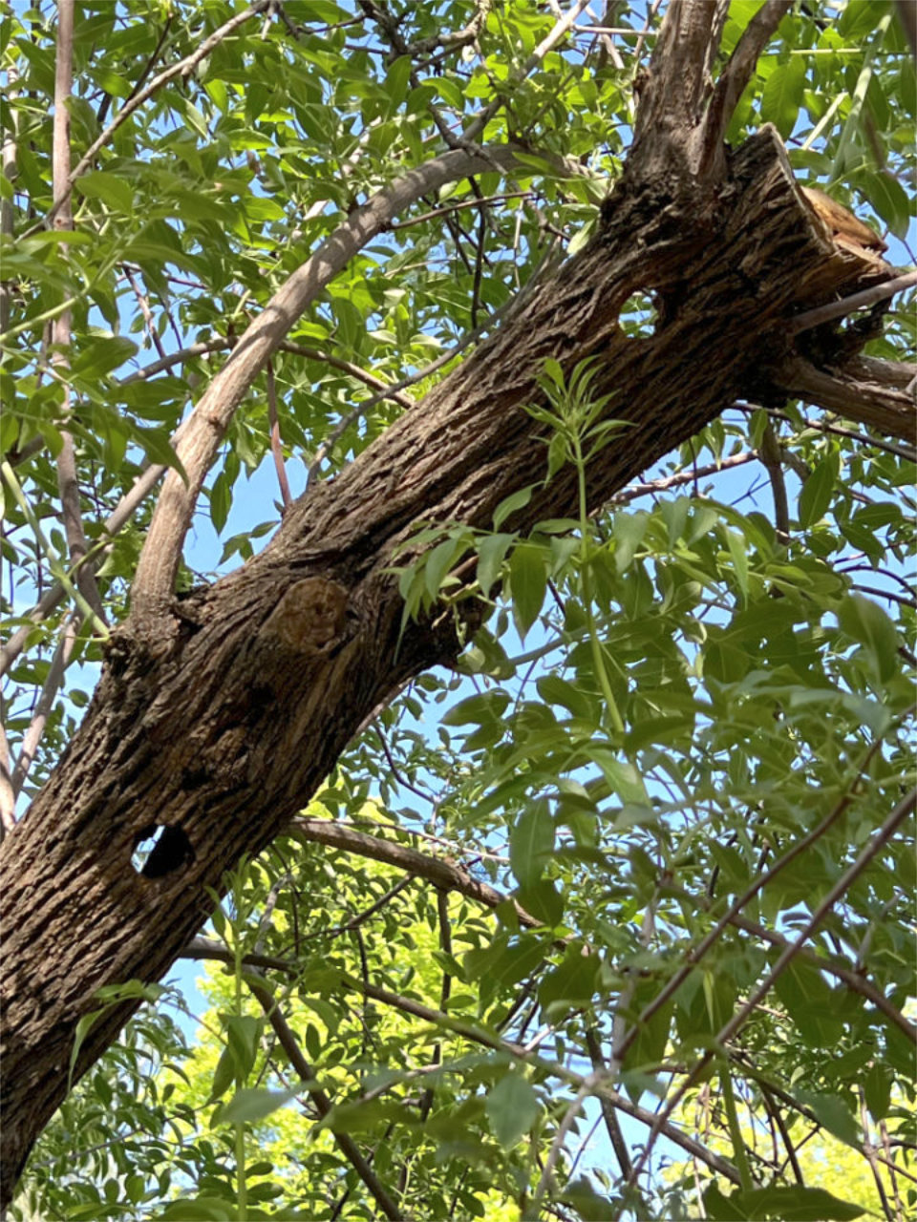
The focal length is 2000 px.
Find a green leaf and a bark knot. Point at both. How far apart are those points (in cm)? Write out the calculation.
Green leaf: at (527, 584), depth ≈ 147.5 cm
Bark knot: at (309, 616), depth ≈ 175.7 cm
Gap across the image ≈ 18.4 cm
Depth gap = 175.7 - 147.5 = 28.2 cm
Distance = √(gap across the image² + depth gap²) = √(18.4² + 28.2²) = 33.7 cm
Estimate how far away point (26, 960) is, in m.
1.700
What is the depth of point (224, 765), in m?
1.742
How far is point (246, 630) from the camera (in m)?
1.766
